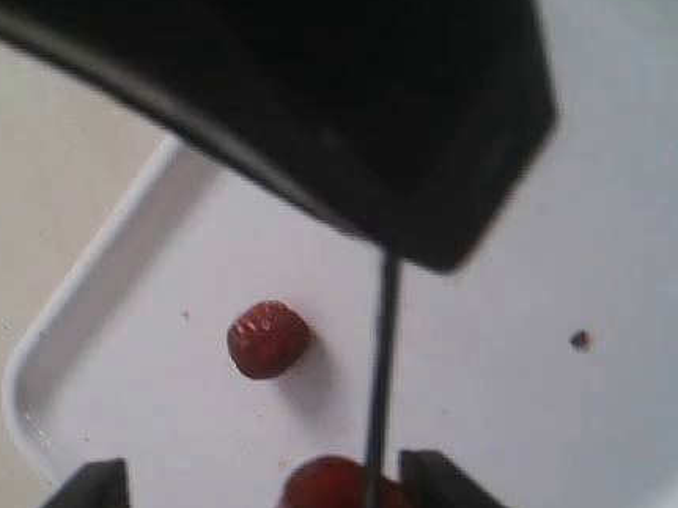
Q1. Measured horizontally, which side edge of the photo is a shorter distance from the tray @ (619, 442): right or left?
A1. Right

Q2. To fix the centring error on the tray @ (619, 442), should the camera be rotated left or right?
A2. Right

